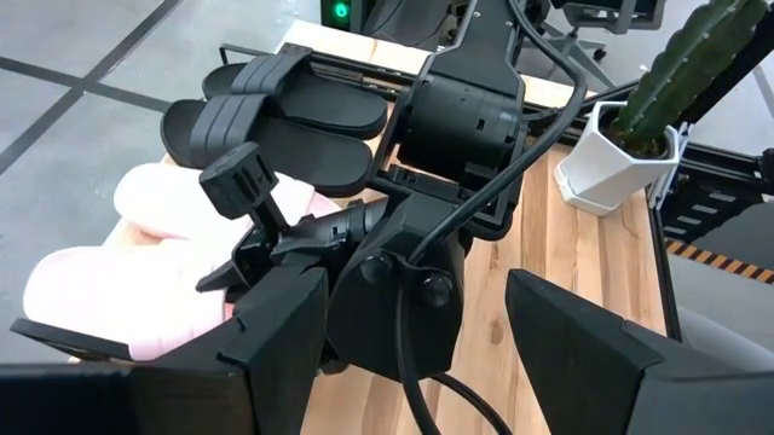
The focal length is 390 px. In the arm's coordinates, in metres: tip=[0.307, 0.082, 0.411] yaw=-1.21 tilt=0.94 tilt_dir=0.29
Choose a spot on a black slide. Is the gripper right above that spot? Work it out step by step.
Black slide: at (321, 157)
Where the gripper would land: below the picture
Offset right in the picture ≈ -0.068 m
Offset up in the picture ≈ 0.271 m
Picture right, in the arm's axes = (cos(yaw), sin(yaw)) = (cos(-1.21), sin(-1.21)) = (0.353, -0.936)
Picture up, in the arm's axes = (-sin(yaw), cos(yaw)) = (0.936, 0.353)
Move = offset right × picture right + offset up × picture up = -0.068 × (0.353, -0.936) + 0.271 × (0.936, 0.353) = (0.230, 0.159) m
Target = tip + move = (0.307, 0.082) + (0.230, 0.159) = (0.537, 0.241) m
Length of the move = √(0.230² + 0.159²) = 0.280 m
Lined up (within 0.02 m)? 0.280 ≥ 0.02, so no
